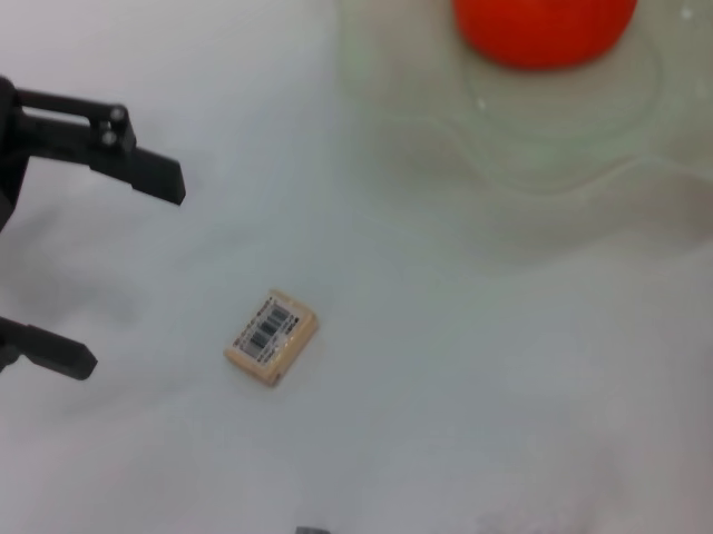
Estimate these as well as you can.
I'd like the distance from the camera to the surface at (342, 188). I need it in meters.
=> From the lens, the surface at (342, 188) is about 0.298 meters away.
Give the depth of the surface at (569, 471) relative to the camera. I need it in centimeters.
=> The surface at (569, 471) sits 23.5 centimeters from the camera.
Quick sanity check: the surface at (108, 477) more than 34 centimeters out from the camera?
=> Nope.
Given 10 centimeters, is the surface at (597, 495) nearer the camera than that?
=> Nope.
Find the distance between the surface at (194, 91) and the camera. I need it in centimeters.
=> Measured from the camera, the surface at (194, 91) is 33.0 centimeters away.
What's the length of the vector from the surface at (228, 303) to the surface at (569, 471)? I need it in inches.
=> The distance separating the surface at (228, 303) and the surface at (569, 471) is roughly 5.6 inches.
